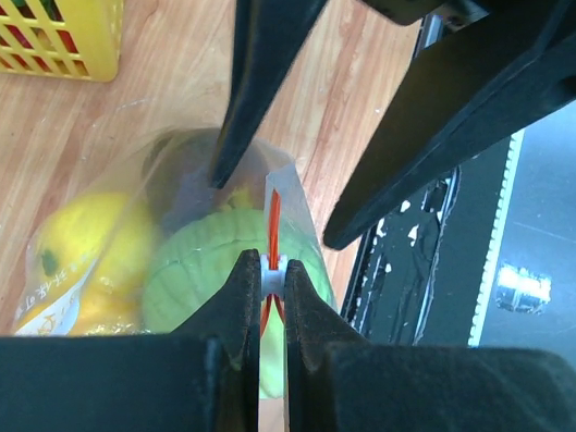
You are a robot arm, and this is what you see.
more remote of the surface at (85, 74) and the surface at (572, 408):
The surface at (85, 74).
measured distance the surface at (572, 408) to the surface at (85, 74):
383 millimeters.
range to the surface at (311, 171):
397 millimeters.
